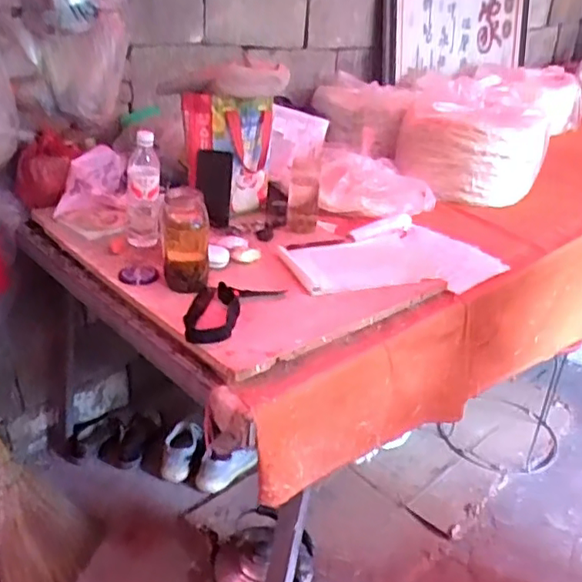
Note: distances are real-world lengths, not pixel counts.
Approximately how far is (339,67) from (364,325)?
1209mm

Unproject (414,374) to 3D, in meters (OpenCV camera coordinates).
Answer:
(0.236, 0.159, 1.173)

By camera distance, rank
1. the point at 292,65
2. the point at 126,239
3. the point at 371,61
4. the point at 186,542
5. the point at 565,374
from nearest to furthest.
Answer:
the point at 126,239 → the point at 186,542 → the point at 292,65 → the point at 371,61 → the point at 565,374

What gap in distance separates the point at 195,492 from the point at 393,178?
3.493ft

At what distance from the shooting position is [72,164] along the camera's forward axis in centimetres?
142.8

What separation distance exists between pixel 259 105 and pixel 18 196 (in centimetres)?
60.3

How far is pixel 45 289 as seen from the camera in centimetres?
178.3

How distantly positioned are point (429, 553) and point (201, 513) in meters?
0.645

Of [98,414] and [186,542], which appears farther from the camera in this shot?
[98,414]

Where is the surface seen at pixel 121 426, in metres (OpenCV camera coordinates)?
(-0.530, 0.422, 1.917)

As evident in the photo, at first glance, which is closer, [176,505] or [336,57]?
[176,505]

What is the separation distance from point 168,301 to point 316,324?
26.6 cm

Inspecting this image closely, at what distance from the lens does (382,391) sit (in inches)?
44.00

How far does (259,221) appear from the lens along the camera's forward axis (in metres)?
1.380

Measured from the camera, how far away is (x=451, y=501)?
1862 millimetres

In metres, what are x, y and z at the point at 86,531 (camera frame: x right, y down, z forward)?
(-0.560, 0.660, 1.684)

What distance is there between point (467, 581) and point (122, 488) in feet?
3.325

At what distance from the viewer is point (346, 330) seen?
104.8 cm

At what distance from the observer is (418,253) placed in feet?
4.606

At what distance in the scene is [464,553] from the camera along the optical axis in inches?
68.09

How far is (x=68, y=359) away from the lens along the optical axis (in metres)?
1.920

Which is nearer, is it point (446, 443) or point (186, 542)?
point (186, 542)

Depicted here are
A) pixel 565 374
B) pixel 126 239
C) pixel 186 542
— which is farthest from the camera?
pixel 565 374
